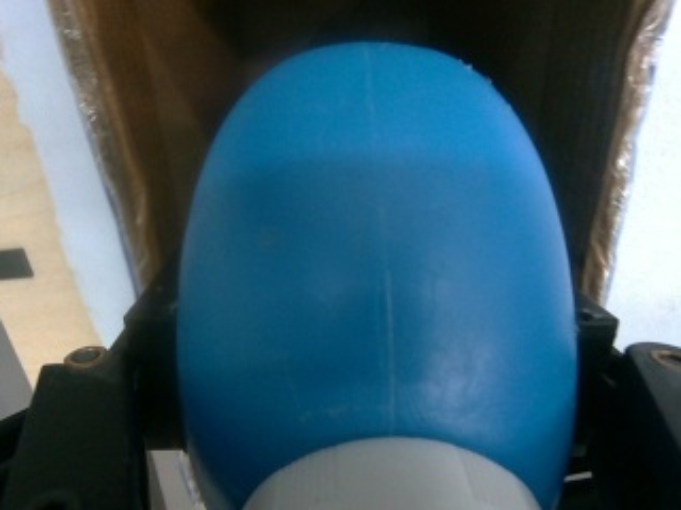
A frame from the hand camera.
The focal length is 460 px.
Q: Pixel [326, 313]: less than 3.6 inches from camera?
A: Yes
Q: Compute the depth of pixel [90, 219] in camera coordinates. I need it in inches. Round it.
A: 10 inches
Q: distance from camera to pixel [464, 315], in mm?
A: 64 millimetres
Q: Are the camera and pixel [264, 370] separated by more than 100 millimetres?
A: No
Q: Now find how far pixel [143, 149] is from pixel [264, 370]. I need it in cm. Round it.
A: 6 centimetres
